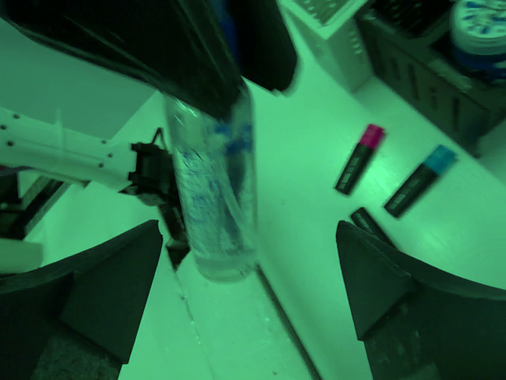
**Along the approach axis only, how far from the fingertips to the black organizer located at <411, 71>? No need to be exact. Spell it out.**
Two hundred thirty-six millimetres.

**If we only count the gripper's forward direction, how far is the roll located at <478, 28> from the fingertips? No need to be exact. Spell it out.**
One hundred eighty millimetres.

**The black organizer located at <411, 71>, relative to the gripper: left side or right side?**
Right.

